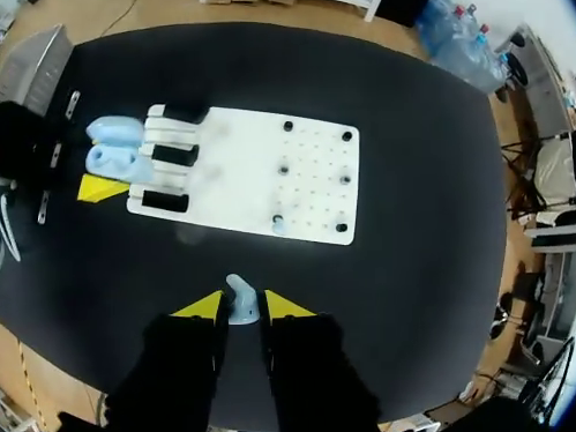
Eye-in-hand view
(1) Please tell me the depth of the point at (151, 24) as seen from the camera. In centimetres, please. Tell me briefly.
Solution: Maybe 103.7 centimeters.
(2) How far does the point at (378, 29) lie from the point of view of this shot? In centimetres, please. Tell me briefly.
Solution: Maybe 120.7 centimeters.
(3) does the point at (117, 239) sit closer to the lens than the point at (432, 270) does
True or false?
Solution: true
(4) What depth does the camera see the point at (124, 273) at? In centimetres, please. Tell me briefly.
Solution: Close to 27.0 centimeters.
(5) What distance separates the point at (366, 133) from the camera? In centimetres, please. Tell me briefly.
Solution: 32.1 centimeters from the camera.
